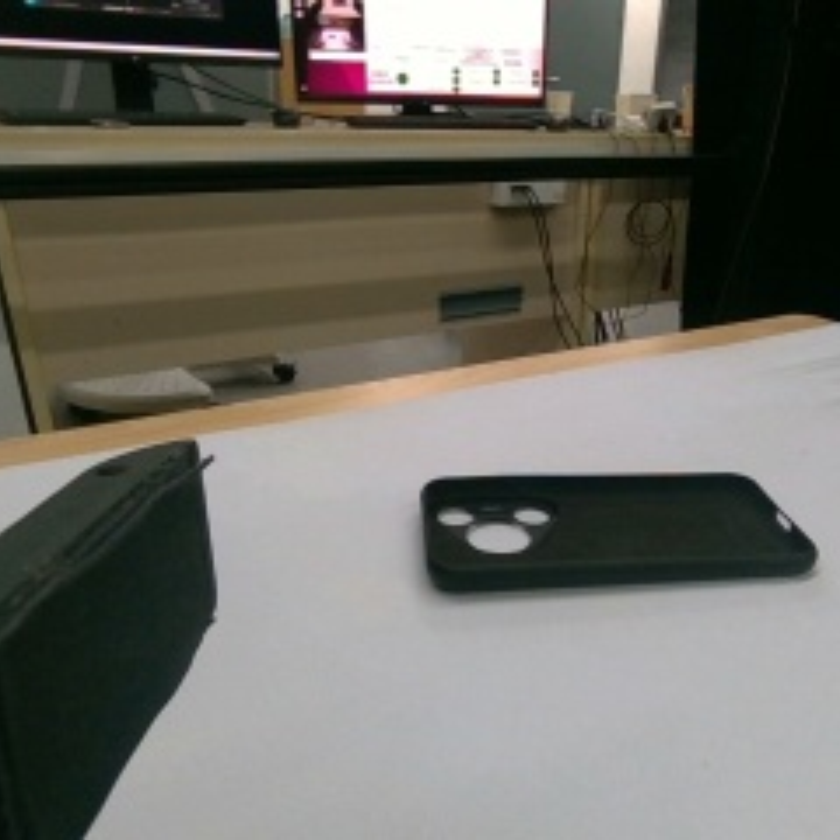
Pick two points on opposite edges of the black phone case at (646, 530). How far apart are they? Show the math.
Physical size ≈ 16.8 cm
Opposite edges: (425, 534), (800, 528)
Size in pixels = √((800 - 425)² + (534 - 528)²) = 375 px
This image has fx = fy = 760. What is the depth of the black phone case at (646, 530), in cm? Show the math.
Distance = focal length × physical size / size in pixels = 760 × 16.8 / 375 = 34.0 cm
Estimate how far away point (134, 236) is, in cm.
132.9
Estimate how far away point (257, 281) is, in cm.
146.1
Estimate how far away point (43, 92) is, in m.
1.946
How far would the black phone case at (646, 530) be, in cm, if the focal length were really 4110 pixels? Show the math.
Distance = focal length × physical size / size in pixels = 4110 × 16.8 / 375 = 184.1 cm
